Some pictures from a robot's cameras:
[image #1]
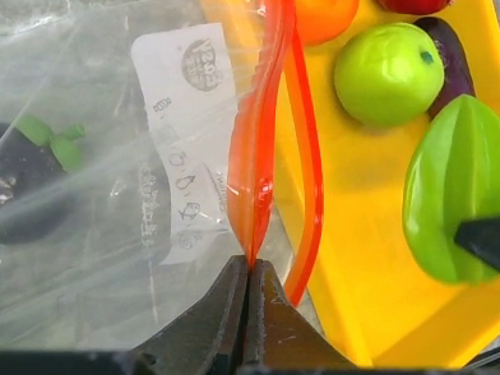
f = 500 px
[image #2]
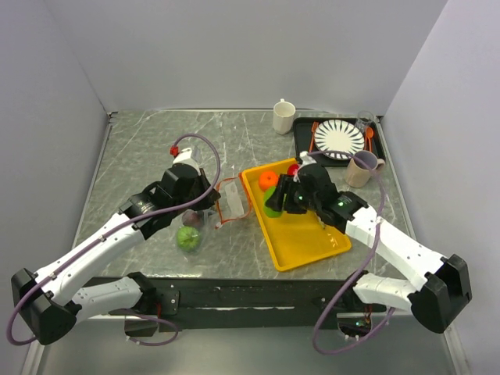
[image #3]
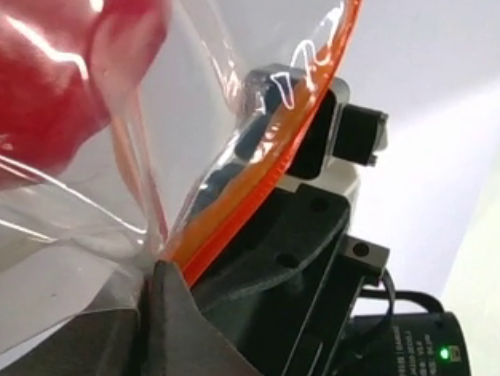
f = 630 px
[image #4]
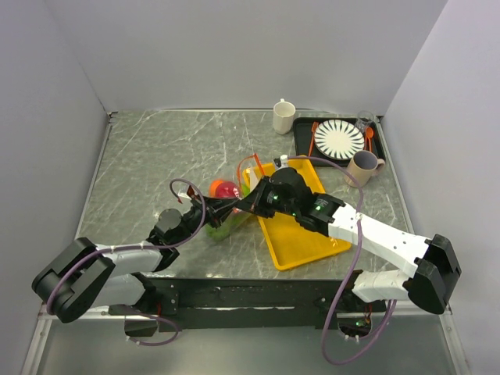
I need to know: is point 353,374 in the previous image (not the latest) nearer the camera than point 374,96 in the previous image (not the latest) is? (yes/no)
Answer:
Yes
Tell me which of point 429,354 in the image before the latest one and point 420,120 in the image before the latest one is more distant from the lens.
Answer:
point 420,120 in the image before the latest one
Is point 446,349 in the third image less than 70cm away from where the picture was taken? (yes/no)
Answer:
Yes
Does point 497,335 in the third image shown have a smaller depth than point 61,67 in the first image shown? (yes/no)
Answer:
No
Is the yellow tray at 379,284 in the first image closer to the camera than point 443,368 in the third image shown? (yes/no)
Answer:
No
